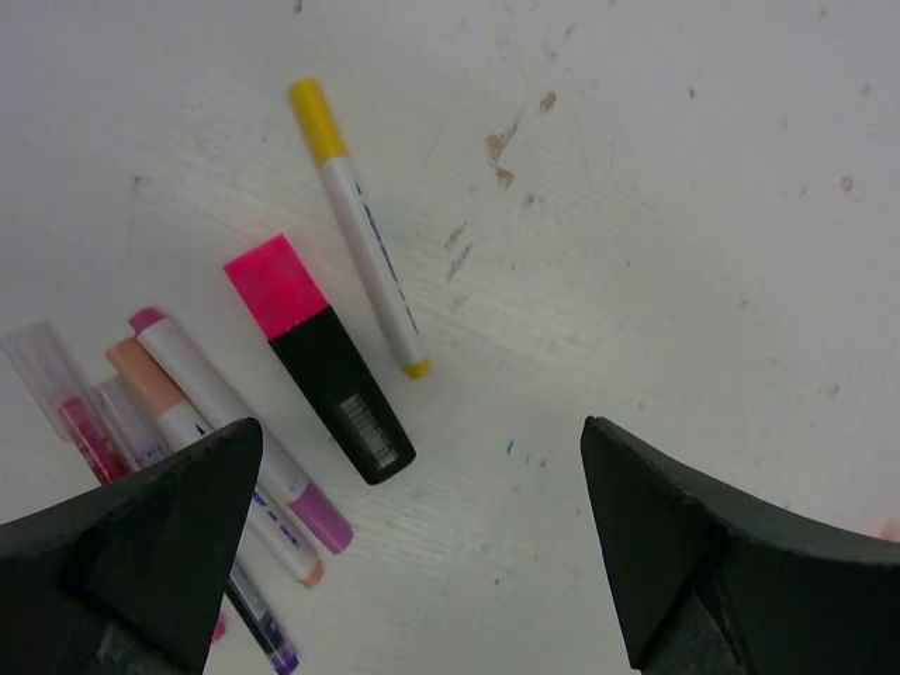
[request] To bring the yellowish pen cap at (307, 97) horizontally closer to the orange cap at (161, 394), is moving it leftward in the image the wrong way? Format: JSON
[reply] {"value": "no"}
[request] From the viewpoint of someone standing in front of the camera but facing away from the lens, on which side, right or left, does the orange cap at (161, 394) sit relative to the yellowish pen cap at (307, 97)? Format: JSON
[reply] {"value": "left"}
